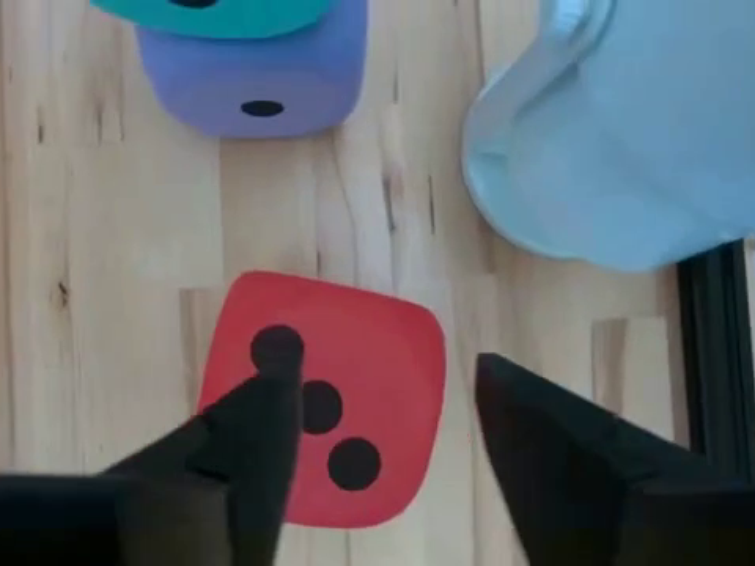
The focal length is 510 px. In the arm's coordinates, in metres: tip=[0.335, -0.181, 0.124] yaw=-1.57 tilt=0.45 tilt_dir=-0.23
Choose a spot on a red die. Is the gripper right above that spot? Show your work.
Red die: at (349, 378)
Going straight down, the gripper lands at: (357, 357)
Offset right in the image ≈ -0.003 m
Offset up in the image ≈ -0.006 m
Image right, in the arm's axes = (cos(yaw), sin(yaw)) = (cos(-1.57), sin(-1.57)) = (0.001, -1.000)
Image up, in the arm's axes = (-sin(yaw), cos(yaw)) = (1.000, 0.001)
Move = offset right * image right + offset up * image up = -0.003 * (0.001, -1.000) + (-0.006) * (1.000, 0.001) = (-0.006, 0.003) m
Goal = tip + move = (0.335, -0.181) + (-0.006, 0.003) = (0.329, -0.178) m
Distance to move = sqrt((-0.006)^2 + 0.003^2) = 0.007 m
Lined up (within 0.02 m)? 0.007 < 0.02, so yes
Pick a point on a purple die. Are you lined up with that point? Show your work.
Purple die: at (257, 71)
Going straight down, the gripper lands at: (357, 357)
Offset right in the image ≈ -0.034 m
Offset up in the image ≈ 0.097 m
Image right, in the arm's axes = (cos(yaw), sin(yaw)) = (cos(-1.57), sin(-1.57)) = (0.001, -1.000)
Image up, in the arm's axes = (-sin(yaw), cos(yaw)) = (1.000, 0.001)
Move = offset right * image right + offset up * image up = -0.034 * (0.001, -1.000) + 0.097 * (1.000, 0.001) = (0.097, 0.034) m
Goal = tip + move = (0.335, -0.181) + (0.097, 0.034) = (0.432, -0.147) m
Distance to move = sqrt(0.097^2 + 0.034^2) = 0.103 m
Lined up (within 0.02 m)? 0.103 >= 0.02, so no
